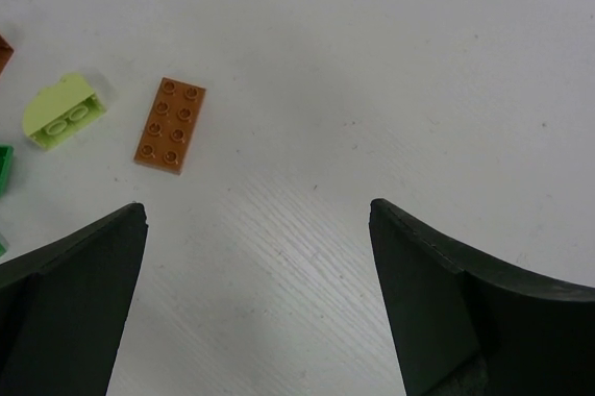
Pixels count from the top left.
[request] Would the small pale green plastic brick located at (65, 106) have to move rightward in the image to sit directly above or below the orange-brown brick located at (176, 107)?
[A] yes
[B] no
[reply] A
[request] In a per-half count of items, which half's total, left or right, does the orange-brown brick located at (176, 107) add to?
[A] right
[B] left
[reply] B
